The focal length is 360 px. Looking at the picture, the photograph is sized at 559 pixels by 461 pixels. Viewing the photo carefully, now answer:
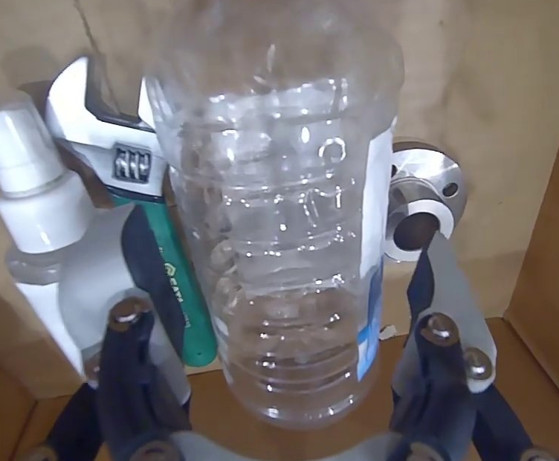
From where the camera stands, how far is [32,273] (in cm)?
11.2

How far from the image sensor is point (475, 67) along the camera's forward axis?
0.130 meters

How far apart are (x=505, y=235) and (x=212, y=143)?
16.5cm

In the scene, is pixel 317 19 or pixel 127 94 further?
pixel 127 94

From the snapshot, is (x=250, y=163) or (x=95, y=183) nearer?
(x=250, y=163)

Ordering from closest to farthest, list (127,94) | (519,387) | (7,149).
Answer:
(7,149) → (127,94) → (519,387)

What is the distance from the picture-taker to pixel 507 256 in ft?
0.600

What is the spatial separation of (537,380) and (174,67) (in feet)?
0.701

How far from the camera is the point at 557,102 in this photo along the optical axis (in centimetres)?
13.9

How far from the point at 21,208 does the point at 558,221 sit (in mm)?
214

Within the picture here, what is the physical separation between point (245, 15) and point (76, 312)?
0.083 m

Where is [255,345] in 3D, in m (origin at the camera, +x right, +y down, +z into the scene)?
(-0.007, 0.034, 0.106)

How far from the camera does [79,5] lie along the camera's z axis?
108mm

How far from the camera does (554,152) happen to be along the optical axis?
151 millimetres

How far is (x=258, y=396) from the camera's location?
11.6 cm

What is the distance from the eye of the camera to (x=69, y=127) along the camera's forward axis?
116 mm

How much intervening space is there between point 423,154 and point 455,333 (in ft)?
0.262

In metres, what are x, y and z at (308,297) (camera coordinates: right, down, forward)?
(0.008, 0.018, 0.093)

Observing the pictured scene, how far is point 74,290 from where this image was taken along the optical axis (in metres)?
0.095

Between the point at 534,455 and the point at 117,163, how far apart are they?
0.140 metres

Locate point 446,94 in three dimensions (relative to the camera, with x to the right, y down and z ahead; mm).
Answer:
(65, -53, 135)

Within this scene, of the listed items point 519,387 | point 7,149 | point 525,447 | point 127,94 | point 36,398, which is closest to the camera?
point 525,447
